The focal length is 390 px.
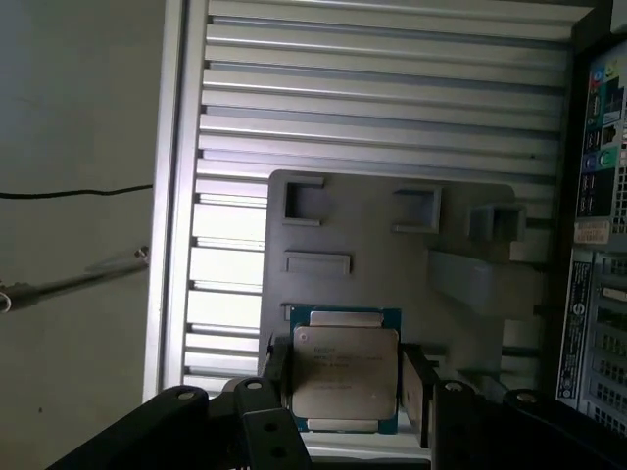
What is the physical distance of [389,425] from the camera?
15.8 cm

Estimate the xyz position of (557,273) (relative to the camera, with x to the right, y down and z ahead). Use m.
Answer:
(0.211, 0.030, 0.333)

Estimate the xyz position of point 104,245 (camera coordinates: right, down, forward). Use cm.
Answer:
(-63.4, 1.7, 116.0)

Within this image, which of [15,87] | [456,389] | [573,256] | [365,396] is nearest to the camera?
[456,389]

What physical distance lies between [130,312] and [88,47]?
0.801m

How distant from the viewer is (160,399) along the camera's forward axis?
10.0 centimetres

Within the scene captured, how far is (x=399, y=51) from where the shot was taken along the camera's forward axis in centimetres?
34.2

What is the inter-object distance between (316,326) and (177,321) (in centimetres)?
23.6

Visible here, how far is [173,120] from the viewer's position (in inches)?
13.52

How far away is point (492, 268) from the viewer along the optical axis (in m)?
0.207

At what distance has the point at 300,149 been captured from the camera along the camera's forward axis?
0.346 meters

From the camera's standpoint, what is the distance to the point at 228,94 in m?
0.344

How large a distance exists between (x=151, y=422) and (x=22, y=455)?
5.119 ft

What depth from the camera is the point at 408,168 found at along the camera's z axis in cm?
34.7

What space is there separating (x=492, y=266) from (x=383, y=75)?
213mm

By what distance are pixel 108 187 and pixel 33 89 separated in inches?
14.40

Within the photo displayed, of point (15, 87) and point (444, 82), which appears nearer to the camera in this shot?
point (444, 82)

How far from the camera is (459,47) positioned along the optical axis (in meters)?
0.342

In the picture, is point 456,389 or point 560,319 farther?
point 560,319

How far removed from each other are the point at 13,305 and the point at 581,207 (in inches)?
23.33

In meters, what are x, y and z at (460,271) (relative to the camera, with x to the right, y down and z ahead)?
(0.095, 0.021, 0.252)

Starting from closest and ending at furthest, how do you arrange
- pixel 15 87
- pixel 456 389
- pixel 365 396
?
pixel 456 389 < pixel 365 396 < pixel 15 87

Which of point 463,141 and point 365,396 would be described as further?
point 463,141
